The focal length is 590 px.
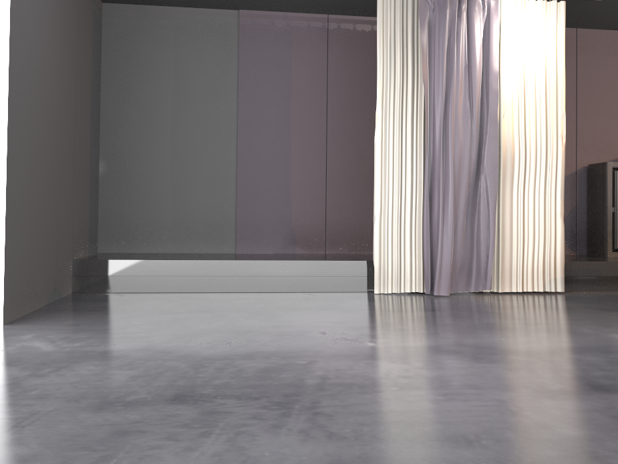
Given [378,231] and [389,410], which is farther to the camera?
[378,231]

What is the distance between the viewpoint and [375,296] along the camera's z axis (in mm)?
5362

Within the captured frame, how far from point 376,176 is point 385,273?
2.98 ft

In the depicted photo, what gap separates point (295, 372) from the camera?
2657mm

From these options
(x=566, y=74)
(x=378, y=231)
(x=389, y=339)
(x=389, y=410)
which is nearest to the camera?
(x=389, y=410)

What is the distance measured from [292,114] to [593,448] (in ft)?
17.2

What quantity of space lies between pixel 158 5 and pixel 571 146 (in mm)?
5008

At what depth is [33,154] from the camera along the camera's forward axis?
4.18 m

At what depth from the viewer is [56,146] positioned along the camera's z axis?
186 inches

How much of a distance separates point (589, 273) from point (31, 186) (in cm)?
517

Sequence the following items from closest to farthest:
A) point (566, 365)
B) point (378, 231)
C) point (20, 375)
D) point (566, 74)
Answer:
point (20, 375) < point (566, 365) < point (378, 231) < point (566, 74)

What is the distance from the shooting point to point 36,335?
3.40 meters

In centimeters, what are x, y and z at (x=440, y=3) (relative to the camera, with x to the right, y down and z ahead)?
(122, -211, 540)

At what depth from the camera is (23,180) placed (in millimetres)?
3977

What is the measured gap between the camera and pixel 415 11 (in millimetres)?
5545

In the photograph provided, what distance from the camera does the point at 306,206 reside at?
21.7 feet

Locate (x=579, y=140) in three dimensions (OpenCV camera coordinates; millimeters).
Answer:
(3211, -1084, 7027)

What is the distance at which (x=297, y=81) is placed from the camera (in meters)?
6.56

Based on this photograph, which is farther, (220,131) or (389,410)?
(220,131)

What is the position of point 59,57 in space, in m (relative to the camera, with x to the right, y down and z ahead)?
(-2.03, -1.43, 4.75)

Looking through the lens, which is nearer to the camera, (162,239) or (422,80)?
(422,80)

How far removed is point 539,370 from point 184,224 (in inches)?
175

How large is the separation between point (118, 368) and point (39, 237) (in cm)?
210
